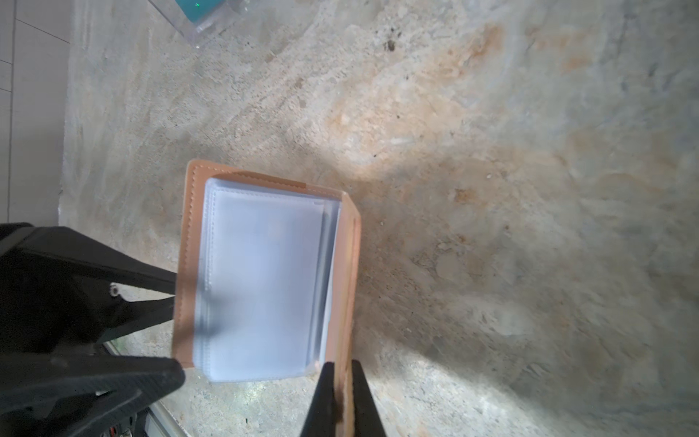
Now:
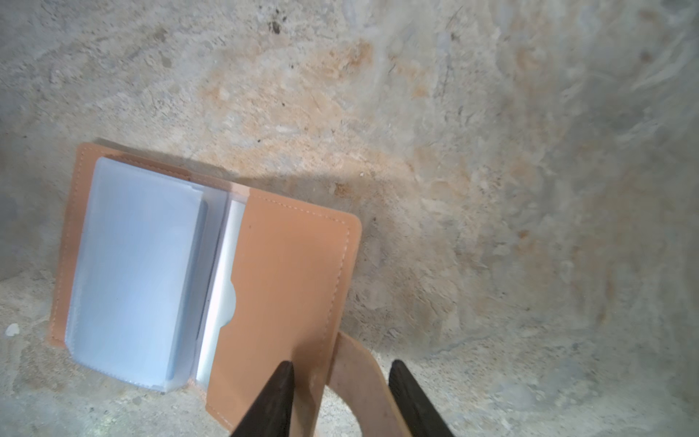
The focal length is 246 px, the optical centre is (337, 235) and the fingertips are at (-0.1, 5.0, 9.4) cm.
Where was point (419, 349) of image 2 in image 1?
[580, 399]
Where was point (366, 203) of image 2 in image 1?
[495, 208]
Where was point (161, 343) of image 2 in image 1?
[296, 334]
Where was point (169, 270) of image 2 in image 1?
[297, 277]
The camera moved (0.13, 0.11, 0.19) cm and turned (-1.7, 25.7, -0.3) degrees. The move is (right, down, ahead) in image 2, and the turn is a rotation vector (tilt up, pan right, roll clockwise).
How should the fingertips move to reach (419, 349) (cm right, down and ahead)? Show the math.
Same point in image 1: (580, 399)
Lens distortion: small
With the camera's turn undone = (580, 399) rotated by (1.7, -25.7, 0.3) degrees = (419, 351)
Shift in y = 351 - 349 = 2 px, too small to triangulate
Estimated depth: about 12.8 cm
Right of the camera: about 4.3 cm
Down from the camera: about 5.5 cm
Offset = (right, down, depth) - fingertips = (4.3, 5.5, 12.8) - (-0.1, 5.0, 9.4) = (4.4, 0.5, 3.4) cm
Between the fingers? no
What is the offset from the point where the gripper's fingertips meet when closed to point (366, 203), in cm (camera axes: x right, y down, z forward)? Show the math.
Same point in image 1: (495, 208)
Lens distortion: small
With the camera's turn undone = (495, 208) rotated by (1.7, -25.7, 0.3) degrees = (368, 206)
Shift in y = 206 - 203 = 3 px, too small to triangulate
Estimated depth: about 12.6 cm
Right of the camera = (x - centre x) * depth / focal length = (366 - 337) * 12.6 / 246 = 1.5 cm
Down from the camera = (y - centre y) * depth / focal length = (203 - 235) * 12.6 / 246 = -1.6 cm
Offset = (right, down, depth) - fingertips = (1.5, -1.6, 12.6) - (-0.1, 5.0, 9.4) = (1.6, -6.6, 3.2) cm
Between the fingers? no
